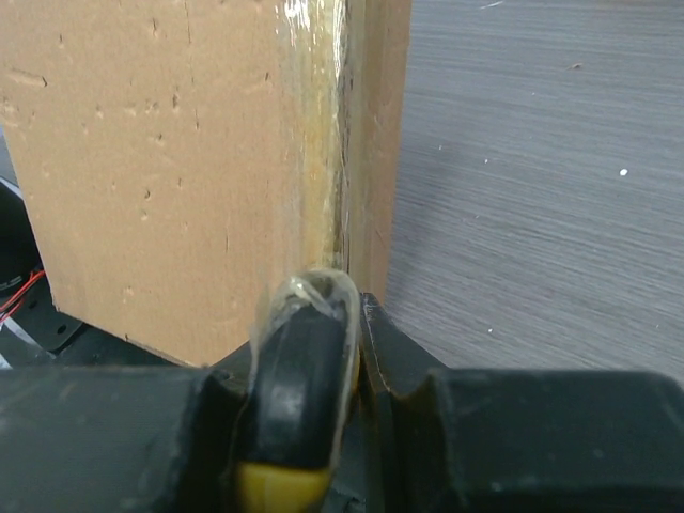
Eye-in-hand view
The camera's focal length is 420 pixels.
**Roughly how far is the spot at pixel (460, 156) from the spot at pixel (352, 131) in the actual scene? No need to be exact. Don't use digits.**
Eighteen centimetres.

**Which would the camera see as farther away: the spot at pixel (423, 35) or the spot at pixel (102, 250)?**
The spot at pixel (423, 35).

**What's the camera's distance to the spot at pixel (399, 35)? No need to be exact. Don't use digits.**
Fifteen centimetres.

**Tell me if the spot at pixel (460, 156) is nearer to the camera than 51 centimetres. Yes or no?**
Yes.

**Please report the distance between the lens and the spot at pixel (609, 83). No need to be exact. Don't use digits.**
Thirty centimetres.

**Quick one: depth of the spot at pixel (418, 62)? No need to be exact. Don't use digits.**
Thirty-seven centimetres.

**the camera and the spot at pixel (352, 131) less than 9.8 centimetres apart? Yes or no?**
No.

